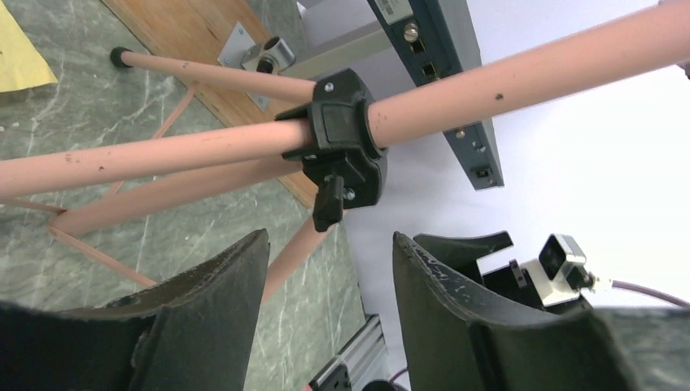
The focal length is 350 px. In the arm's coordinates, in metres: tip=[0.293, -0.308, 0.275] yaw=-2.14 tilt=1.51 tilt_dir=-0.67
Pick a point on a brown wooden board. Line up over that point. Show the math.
Brown wooden board: at (181, 28)
Going straight down, the gripper lands at: (22, 307)
Gap right in the picture ≈ 0.006 m
Gap up in the picture ≈ 0.332 m
Picture right, in the arm's axes = (cos(yaw), sin(yaw)) = (cos(-2.14), sin(-2.14)) = (-0.539, -0.842)
Picture up, in the arm's axes = (-sin(yaw), cos(yaw)) = (0.842, -0.539)
Move = gap right * picture right + gap up * picture up = 0.006 * (-0.539, -0.842) + 0.332 * (0.842, -0.539) = (0.276, -0.184) m
Goal = tip + move = (0.293, -0.308) + (0.276, -0.184) = (0.569, -0.492) m
Length of the move = sqrt(0.276^2 + (-0.184)^2) = 0.332 m
Lined up to begin with (within 0.02 m)? 0.332 >= 0.02, so no
